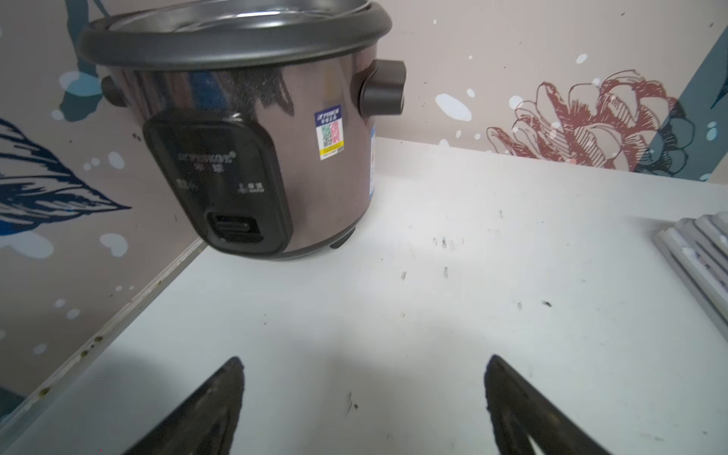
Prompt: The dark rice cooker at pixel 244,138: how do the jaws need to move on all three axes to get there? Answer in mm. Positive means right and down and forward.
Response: -62, -65, 77

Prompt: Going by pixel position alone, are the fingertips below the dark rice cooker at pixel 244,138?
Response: yes

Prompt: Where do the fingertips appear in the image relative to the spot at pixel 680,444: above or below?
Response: above

